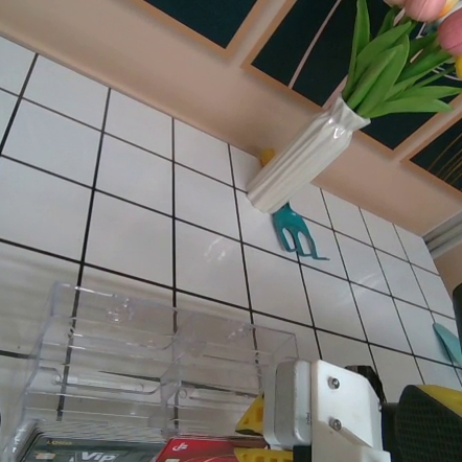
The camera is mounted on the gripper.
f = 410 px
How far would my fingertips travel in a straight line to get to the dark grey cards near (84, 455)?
0.217 m
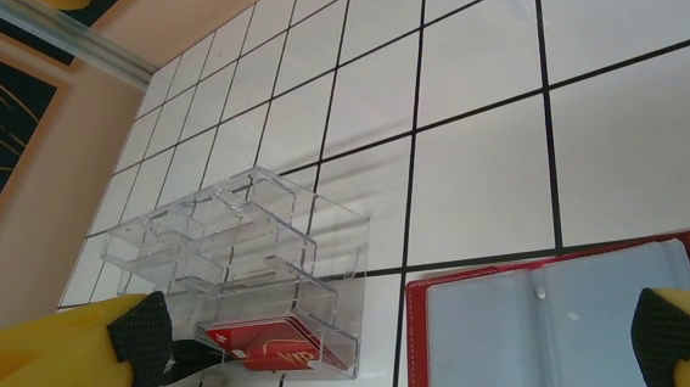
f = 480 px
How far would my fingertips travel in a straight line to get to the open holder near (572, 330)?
0.155 m
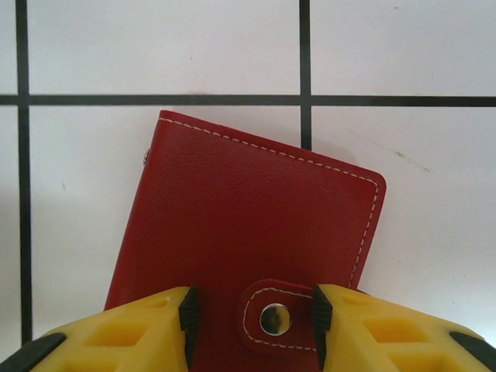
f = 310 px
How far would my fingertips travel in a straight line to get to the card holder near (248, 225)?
0.023 m
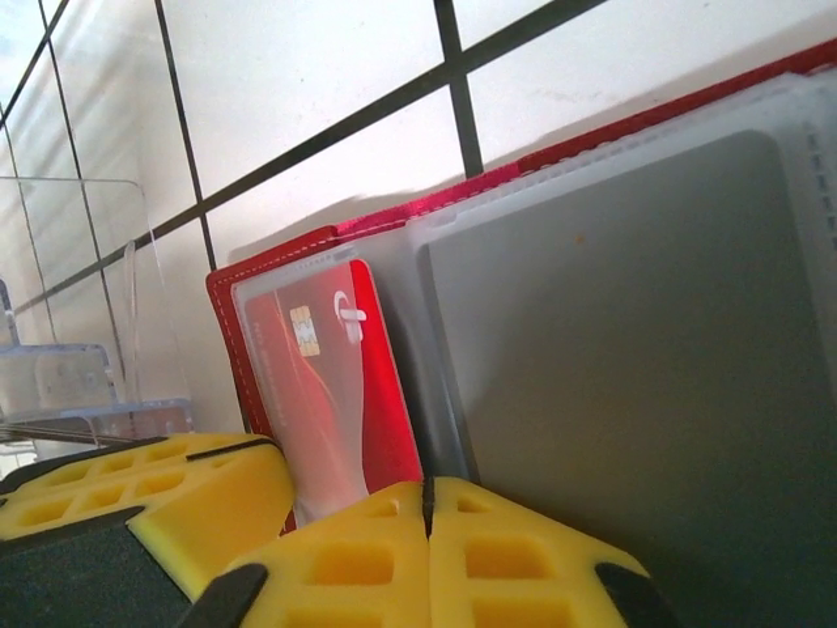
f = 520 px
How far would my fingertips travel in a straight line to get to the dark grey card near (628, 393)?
0.043 m
